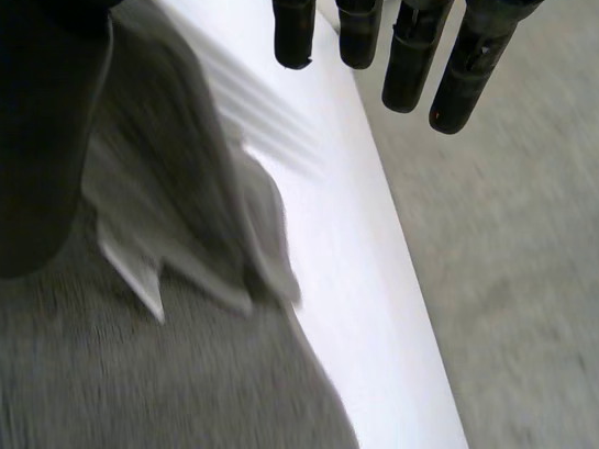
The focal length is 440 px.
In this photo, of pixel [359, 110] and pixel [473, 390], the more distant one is pixel [359, 110].
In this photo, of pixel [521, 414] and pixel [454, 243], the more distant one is pixel [454, 243].
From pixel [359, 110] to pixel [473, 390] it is 49.6cm.
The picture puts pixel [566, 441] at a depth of 55.6cm.
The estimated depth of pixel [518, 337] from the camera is 60.9cm.
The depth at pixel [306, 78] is 60.4cm.
